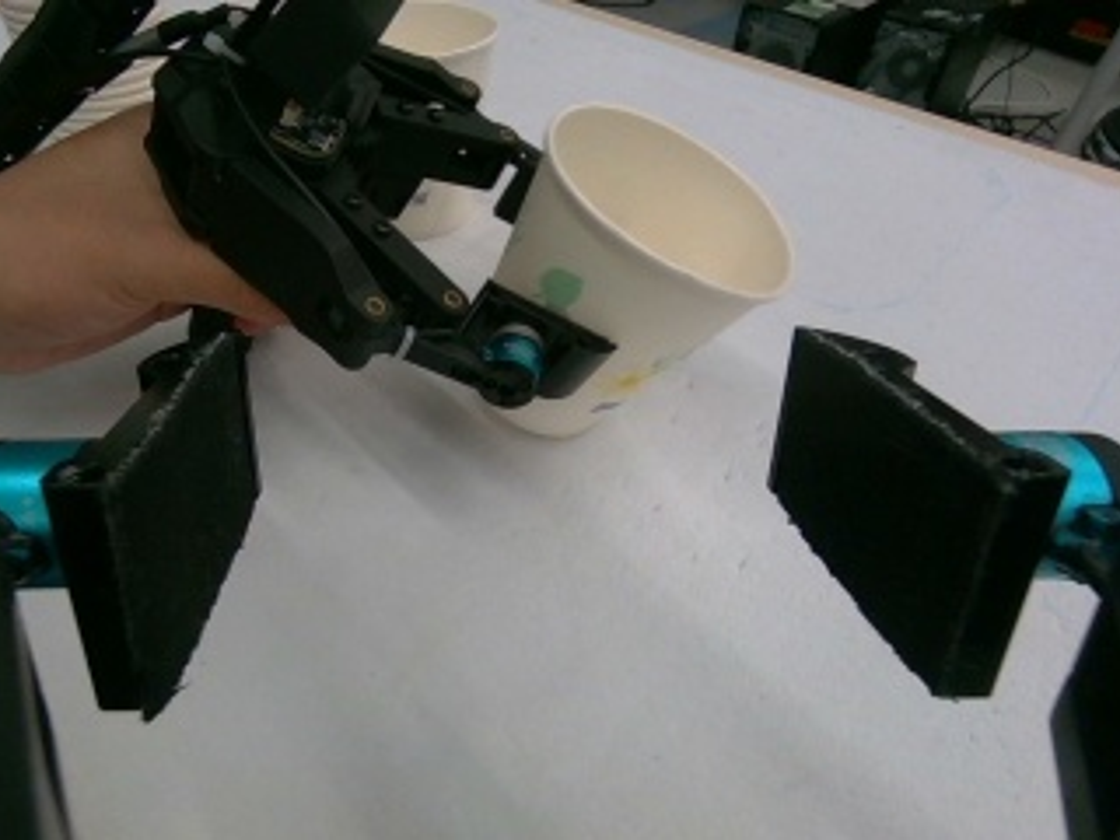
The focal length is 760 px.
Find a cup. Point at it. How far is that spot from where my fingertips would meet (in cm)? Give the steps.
Where the fingertips would meet: pixel (514, 463), depth ≈ 11.2 cm
Cup: pixel (694, 229), depth ≈ 23.0 cm
Forward = object depth − fingertip depth = 23.0 − 11.2 = 11.8 cm
Right of the fingertips ≈ 6.4 cm
Down from the fingertips ≈ -6.4 cm
Distance = √(forward² + right² + down²) = √(11.8² + 6.4² + (-6.4)²) = 14.9 cm
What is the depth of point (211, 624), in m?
0.202
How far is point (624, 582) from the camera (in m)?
0.213
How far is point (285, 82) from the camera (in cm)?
18.4
